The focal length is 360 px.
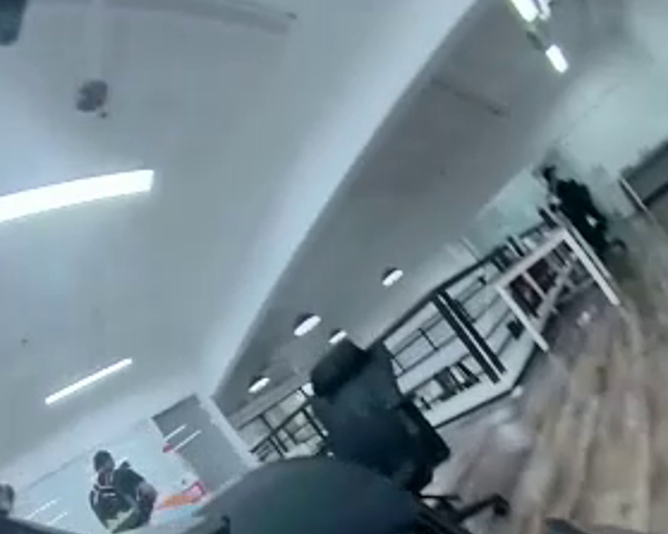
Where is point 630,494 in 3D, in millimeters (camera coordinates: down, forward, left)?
(651, 734, -902)

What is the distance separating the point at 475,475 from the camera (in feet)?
5.42

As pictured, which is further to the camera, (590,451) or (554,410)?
(554,410)

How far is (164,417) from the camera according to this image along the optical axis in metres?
5.66

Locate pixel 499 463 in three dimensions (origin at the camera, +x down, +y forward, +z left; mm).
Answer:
(1015, 1590, -872)

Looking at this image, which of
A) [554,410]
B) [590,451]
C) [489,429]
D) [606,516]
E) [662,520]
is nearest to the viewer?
[662,520]

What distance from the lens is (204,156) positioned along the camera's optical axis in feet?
13.21

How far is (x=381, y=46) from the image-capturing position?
2650mm

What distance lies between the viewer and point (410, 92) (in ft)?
8.79

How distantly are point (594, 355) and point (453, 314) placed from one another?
45.15 inches

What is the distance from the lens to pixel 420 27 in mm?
2414

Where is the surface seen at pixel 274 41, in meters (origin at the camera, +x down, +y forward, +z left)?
(-2.136, 3.320, 0.585)

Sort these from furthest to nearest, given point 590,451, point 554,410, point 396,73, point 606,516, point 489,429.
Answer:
point 396,73
point 489,429
point 554,410
point 590,451
point 606,516

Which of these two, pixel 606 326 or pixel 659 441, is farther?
pixel 606 326

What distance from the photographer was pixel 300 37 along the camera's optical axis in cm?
309.9

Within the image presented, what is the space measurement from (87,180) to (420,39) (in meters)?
2.46

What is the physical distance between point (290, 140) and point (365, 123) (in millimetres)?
856

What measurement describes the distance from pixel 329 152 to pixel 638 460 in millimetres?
3067

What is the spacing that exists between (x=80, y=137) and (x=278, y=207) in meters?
1.96

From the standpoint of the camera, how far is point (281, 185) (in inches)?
146.15

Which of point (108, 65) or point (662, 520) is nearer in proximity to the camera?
point (662, 520)

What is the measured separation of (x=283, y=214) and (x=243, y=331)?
1960 mm

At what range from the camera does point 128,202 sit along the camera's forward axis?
3850 mm
